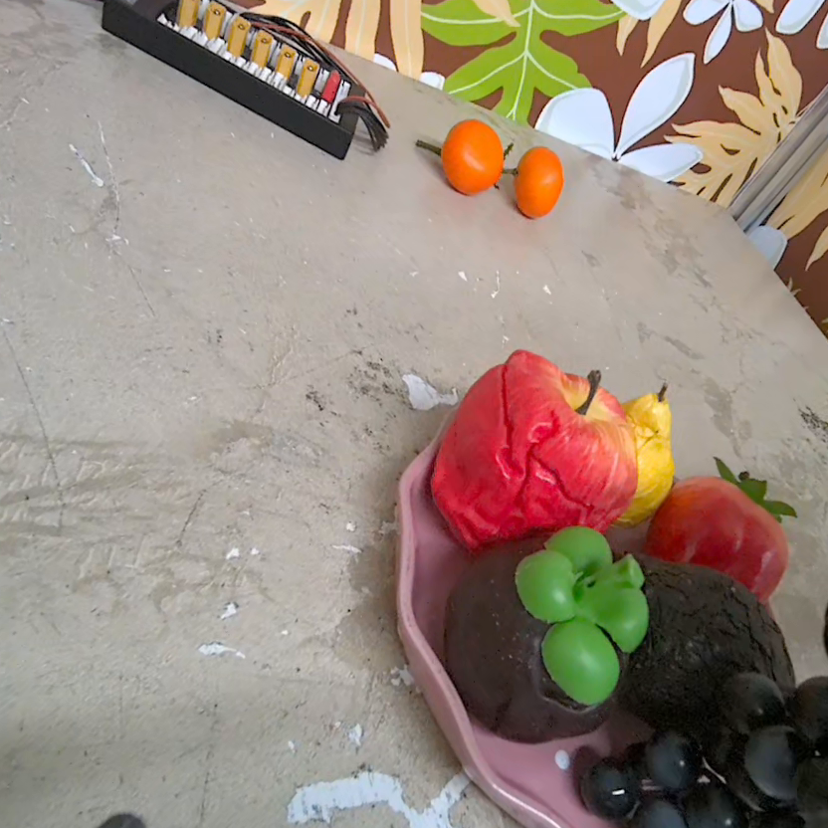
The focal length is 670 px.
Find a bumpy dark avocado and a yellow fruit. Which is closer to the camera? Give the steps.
Bumpy dark avocado: pixel (714, 636), depth ~ 22.7 cm
Yellow fruit: pixel (654, 412), depth ~ 27.7 cm
Comparison: 22.7 < 27.7
Closer: bumpy dark avocado
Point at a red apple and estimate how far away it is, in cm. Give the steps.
Pixel: (534, 466)
Edges: (436, 459), (630, 429)
Apparent span = sqrt((630 - 436)**2 + (459 - 429)**2) = 196 px
True span ~ 7.0 cm
Distance = focal length * true span / apparent span = 670 * 7.0 / 196 = 23.9 cm
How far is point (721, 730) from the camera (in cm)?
21.7
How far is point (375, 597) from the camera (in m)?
0.242
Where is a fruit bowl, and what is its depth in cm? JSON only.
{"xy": [521, 772], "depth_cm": 21.6}
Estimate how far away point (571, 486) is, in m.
0.226
